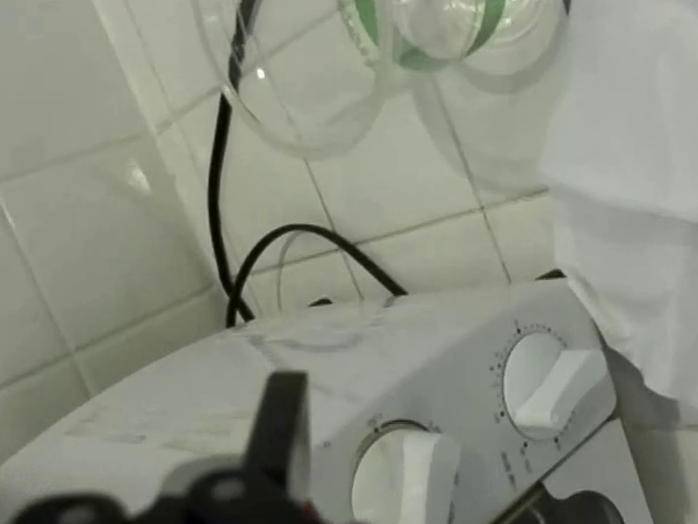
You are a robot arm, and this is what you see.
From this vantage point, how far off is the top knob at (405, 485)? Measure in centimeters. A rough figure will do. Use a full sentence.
The distance between the lens and the top knob at (405, 485) is 26 cm.
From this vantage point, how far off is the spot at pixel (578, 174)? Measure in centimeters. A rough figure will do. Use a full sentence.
The distance between the lens and the spot at pixel (578, 174) is 30 cm.
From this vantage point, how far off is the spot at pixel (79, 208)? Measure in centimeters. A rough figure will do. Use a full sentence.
The distance between the lens and the spot at pixel (79, 208) is 56 cm.
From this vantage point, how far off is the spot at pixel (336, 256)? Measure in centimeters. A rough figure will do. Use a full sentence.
The distance between the lens and the spot at pixel (336, 256) is 50 cm.
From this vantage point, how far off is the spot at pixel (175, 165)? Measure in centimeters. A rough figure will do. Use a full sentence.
The distance between the lens and the spot at pixel (175, 165) is 59 cm.
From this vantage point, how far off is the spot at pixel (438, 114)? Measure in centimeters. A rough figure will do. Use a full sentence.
The distance between the lens and the spot at pixel (438, 114) is 40 cm.
